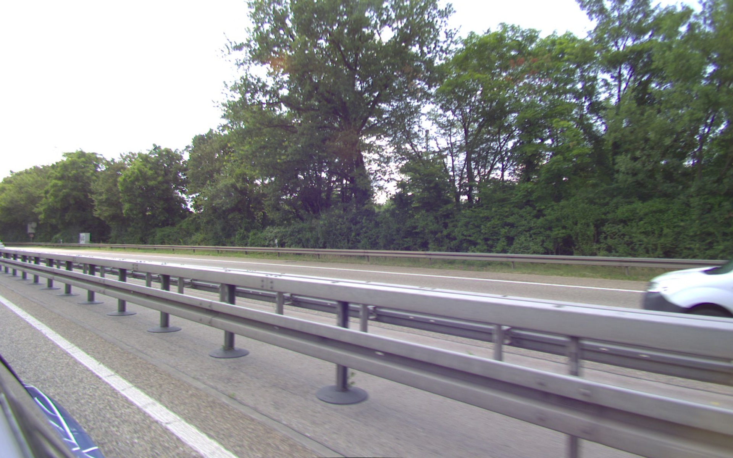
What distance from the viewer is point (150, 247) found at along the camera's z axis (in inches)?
1770

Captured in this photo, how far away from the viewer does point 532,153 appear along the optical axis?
17505 millimetres

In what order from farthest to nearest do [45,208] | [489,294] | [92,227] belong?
[45,208]
[92,227]
[489,294]

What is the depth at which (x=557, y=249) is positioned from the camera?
17483mm

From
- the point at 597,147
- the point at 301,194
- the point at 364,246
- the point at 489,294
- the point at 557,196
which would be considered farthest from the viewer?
the point at 301,194

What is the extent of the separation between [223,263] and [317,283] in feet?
44.5

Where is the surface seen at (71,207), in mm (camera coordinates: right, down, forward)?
(-41776, -2920, 54926)

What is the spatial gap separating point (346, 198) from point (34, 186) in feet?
226

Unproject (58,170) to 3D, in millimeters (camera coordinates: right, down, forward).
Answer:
(-48239, -8905, 60898)

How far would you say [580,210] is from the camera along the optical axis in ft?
54.4

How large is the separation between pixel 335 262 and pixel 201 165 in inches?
887

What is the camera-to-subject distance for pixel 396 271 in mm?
18233

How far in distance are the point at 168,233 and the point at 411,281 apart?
37.5 metres

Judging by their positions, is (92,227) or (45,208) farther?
(45,208)

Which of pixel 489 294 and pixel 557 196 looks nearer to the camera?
pixel 489 294

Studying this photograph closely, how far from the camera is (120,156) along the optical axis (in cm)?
5181

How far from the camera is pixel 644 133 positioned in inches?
565

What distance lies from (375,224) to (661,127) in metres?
15.8

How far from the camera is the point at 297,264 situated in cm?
2402

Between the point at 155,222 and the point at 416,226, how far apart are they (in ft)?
115

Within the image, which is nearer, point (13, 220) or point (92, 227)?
point (92, 227)

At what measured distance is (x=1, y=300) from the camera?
368 inches

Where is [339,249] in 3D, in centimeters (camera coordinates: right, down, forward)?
(-140, 139, 2581)
